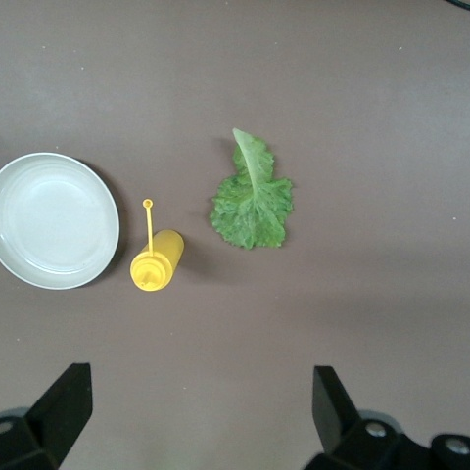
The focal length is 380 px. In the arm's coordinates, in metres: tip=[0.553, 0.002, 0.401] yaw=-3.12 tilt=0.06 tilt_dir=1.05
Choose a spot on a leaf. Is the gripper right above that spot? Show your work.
Leaf: at (253, 203)
Where the gripper would land: (229, 231)
Error right in the picture ≈ 0.034 m
Error up in the picture ≈ 0.042 m
Picture right, in the arm's axes = (cos(yaw), sin(yaw)) = (cos(-3.12), sin(-3.12)) = (-1.000, -0.022)
Picture up, in the arm's axes = (-sin(yaw), cos(yaw)) = (0.022, -1.000)
Move = error right × picture right + error up × picture up = 0.034 × (-1.000, -0.022) + 0.042 × (0.022, -1.000) = (-0.033, -0.043) m
Target = tip + move = (0.553, 0.002) + (-0.033, -0.043) = (0.520, -0.041) m
Length of the move = √((-0.033)² + (-0.043)²) = 0.054 m
Lined up (within 0.02 m)? 0.054 ≥ 0.02, so no
